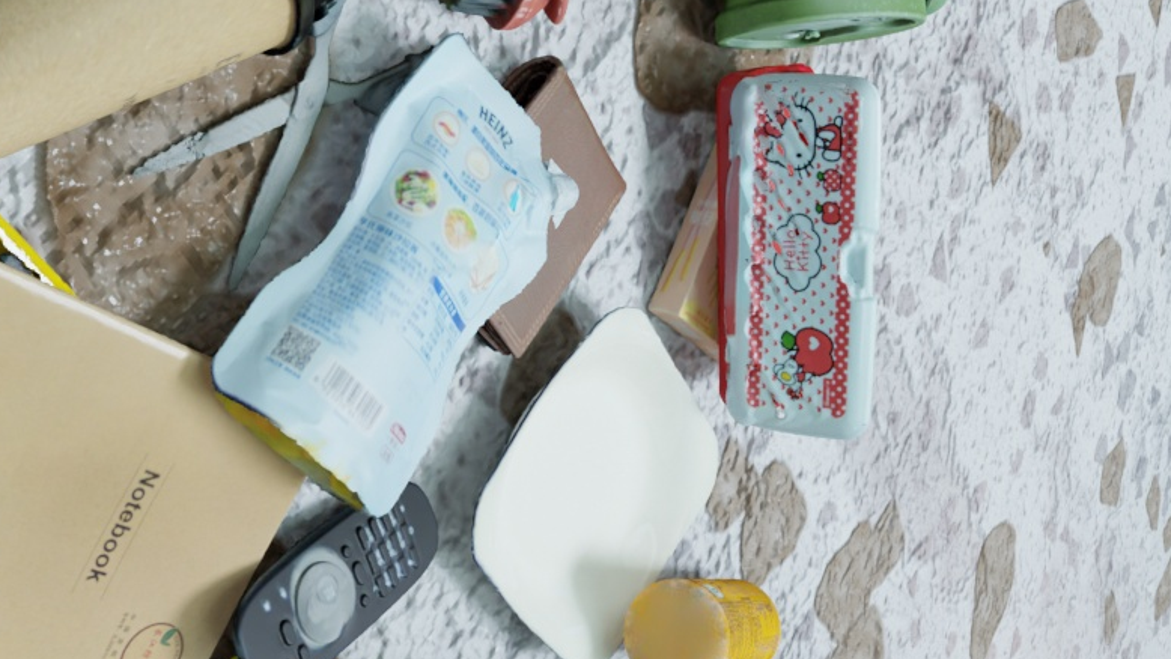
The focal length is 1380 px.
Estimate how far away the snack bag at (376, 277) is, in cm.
59.3
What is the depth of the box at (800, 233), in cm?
76.5
